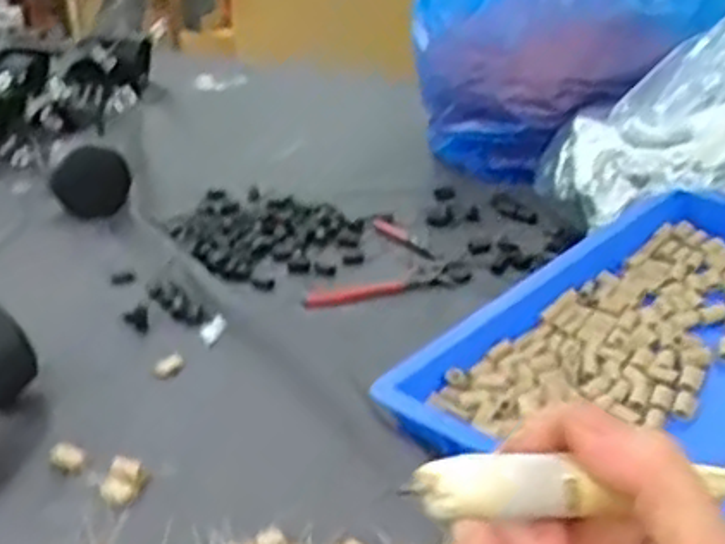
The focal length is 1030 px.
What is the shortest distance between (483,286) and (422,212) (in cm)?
16.8

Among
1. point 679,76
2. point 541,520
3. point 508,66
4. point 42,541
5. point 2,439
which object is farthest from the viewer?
point 508,66

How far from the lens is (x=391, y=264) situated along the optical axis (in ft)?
2.954

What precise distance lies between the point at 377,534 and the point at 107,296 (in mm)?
372

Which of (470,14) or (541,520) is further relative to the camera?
(470,14)

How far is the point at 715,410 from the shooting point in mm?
630

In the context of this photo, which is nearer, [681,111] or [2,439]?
[2,439]

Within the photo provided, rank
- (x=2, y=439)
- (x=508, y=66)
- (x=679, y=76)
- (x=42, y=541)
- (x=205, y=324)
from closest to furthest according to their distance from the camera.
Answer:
(x=42, y=541) < (x=2, y=439) < (x=205, y=324) < (x=679, y=76) < (x=508, y=66)

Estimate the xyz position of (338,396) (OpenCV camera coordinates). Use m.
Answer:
(-0.016, 0.082, 0.681)

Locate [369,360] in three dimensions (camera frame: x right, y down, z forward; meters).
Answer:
(0.005, 0.062, 0.720)

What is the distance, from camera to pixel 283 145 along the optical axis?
1.204 m

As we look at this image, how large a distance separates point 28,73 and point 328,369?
2.178 feet

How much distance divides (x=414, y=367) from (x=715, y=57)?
38.6 cm

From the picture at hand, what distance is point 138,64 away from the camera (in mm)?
1273

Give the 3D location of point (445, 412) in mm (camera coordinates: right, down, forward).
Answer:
(51, 86, 631)

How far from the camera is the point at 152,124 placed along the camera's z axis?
4.167ft

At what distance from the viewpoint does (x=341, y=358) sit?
0.720 meters

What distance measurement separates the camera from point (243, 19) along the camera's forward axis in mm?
2324

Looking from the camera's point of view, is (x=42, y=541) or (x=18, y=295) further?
(x=18, y=295)

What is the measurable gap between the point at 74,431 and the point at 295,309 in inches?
7.70

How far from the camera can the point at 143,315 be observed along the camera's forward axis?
0.817m

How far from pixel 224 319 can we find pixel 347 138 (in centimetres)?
42.1

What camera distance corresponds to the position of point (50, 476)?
0.629 metres
